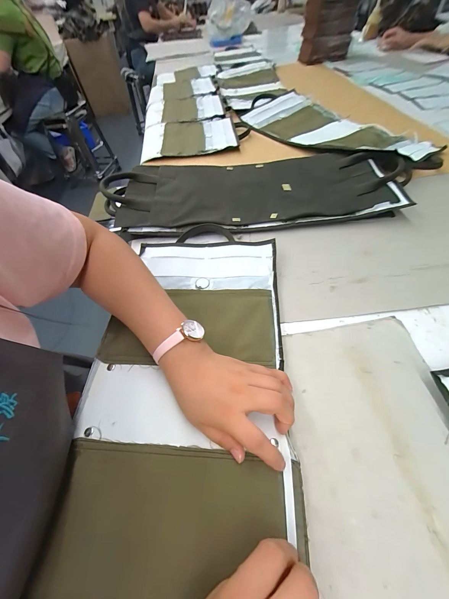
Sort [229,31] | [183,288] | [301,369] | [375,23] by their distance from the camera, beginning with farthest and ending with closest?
[229,31]
[375,23]
[183,288]
[301,369]

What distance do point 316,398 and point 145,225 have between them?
401 mm

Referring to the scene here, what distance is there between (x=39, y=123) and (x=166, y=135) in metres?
1.858

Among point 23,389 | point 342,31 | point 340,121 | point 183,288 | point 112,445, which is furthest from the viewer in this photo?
point 342,31

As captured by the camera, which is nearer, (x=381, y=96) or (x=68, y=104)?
(x=381, y=96)

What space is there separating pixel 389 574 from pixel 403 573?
12mm

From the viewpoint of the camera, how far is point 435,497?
9.04 inches

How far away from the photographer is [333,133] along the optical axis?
72.6cm

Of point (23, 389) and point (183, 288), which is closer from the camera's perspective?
point (23, 389)

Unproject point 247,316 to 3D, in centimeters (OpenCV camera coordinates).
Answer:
(3.2, 2.4, 35.2)

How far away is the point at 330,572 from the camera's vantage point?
20.5 cm

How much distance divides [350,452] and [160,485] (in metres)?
0.193

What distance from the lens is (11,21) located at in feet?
5.093

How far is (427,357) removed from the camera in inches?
12.20

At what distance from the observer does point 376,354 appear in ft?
1.029

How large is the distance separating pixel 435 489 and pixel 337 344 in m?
0.159

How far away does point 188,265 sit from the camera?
412 mm

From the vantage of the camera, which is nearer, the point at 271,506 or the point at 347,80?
the point at 271,506

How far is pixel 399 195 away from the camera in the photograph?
0.454 m

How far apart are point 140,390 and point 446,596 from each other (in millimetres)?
316

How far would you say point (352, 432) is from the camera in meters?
0.264

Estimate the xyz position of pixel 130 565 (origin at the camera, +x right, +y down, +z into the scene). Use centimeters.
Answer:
(-7.9, 22.3, 21.0)

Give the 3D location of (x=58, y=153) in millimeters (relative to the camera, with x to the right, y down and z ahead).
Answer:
(-1392, -1223, 2093)
